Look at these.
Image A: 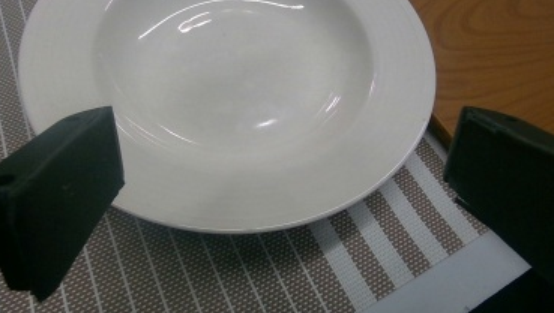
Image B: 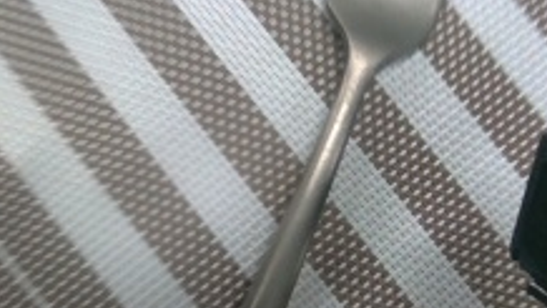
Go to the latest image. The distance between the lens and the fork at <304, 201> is 105 mm.
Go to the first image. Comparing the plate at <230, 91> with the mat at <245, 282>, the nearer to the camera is the mat.
